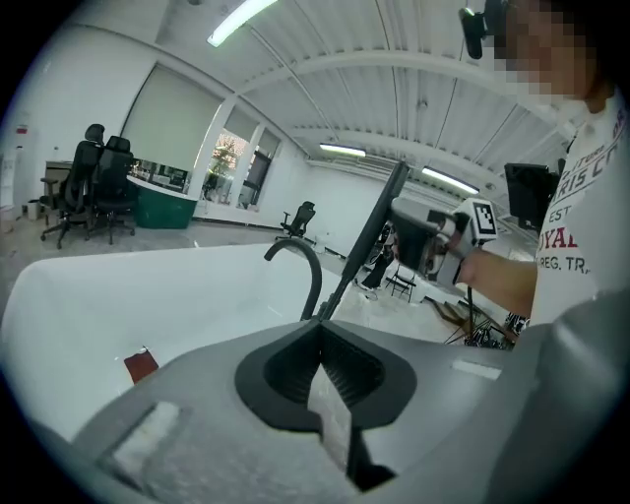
What's the depth of the spout at x=314, y=276 in this frame? No need to be exact.
Answer:
33 cm
Check whether the distance from the camera to the spot at x=315, y=173 is below 300 cm. Answer yes or no.
Answer:
No
Say how far the spout at x=314, y=276 is from the spot at x=347, y=245. No need to be exact.
Answer:
395 cm
How far is the spot at x=327, y=227 from me, looking through this camera? No need to be exact.
Answer:
441 cm
Relative to the camera, is the spot at x=283, y=296 farther off than the spot at x=304, y=138? Answer yes or no.
Answer:
No
How far off is the spot at x=347, y=245 from whoever took this picture? No need to be exact.
Answer:
417 cm
Depth of the spot at x=365, y=201 from the viewer? No need to be exact.
Answer:
388 cm
